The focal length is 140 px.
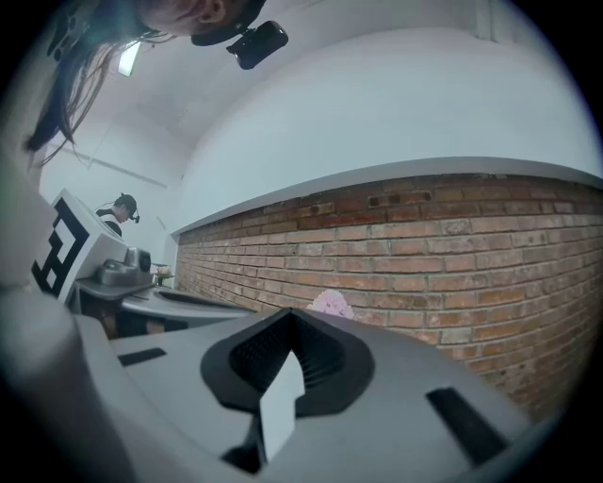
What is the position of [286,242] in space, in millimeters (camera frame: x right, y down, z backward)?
(-43, 12, -656)

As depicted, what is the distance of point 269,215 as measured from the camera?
0.75 meters

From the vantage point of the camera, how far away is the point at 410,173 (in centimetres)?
36.1

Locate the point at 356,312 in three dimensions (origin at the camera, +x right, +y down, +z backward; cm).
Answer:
(20.8, 25.0, -43.8)

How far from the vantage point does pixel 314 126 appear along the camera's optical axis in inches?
19.94

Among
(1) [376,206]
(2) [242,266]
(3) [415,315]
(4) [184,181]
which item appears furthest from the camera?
(4) [184,181]

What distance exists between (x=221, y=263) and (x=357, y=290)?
2.840ft

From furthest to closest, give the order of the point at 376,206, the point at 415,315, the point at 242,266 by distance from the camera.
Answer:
1. the point at 242,266
2. the point at 376,206
3. the point at 415,315

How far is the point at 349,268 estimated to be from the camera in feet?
1.59

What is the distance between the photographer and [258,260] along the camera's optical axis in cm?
73.2

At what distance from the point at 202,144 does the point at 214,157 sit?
3.254ft

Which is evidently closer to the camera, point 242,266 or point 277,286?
point 277,286

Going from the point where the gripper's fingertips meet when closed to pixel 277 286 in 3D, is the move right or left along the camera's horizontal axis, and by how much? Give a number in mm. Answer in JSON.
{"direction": "left", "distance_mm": 79}

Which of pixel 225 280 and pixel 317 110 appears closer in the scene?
pixel 317 110

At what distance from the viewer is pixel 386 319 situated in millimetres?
382

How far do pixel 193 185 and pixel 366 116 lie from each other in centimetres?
158.9

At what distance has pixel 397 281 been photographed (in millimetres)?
392

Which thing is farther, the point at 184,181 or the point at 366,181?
the point at 184,181

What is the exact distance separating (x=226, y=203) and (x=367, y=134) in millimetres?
748

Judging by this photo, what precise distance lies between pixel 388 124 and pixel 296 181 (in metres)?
0.38

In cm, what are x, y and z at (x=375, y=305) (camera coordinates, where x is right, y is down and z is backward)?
(26.3, 21.5, -41.2)

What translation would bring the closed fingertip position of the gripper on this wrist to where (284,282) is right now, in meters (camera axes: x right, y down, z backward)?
(-0.047, 0.137, -0.515)

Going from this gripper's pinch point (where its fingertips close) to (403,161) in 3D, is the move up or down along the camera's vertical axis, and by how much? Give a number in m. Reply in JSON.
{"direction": "up", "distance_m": 0.277}

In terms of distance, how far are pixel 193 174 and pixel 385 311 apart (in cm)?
205.7

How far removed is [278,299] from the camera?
0.62 metres

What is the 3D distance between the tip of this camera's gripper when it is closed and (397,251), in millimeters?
455

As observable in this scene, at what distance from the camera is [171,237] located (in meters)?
1.62
